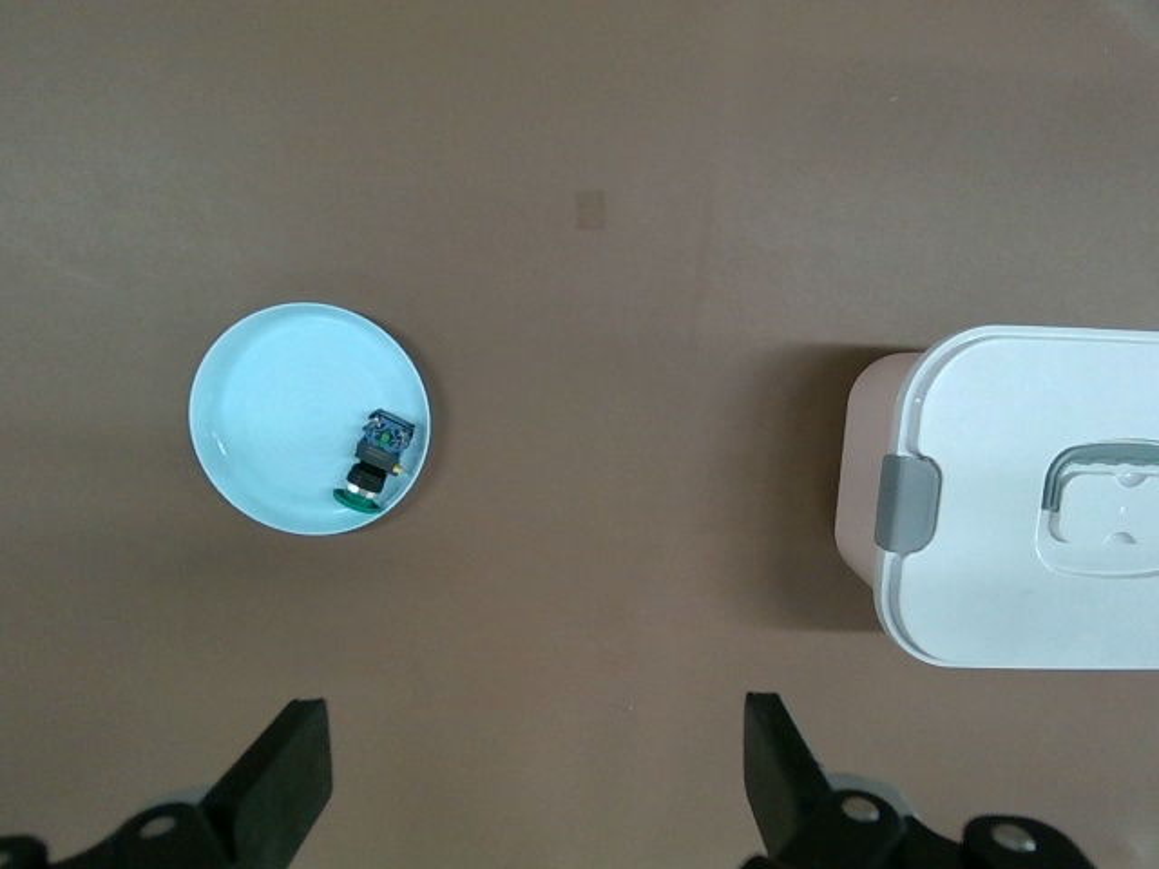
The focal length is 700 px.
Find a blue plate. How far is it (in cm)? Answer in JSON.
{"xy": [287, 388], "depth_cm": 56.0}
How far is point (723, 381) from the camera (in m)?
0.59
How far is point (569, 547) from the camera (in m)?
0.60
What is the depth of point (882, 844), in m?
0.10
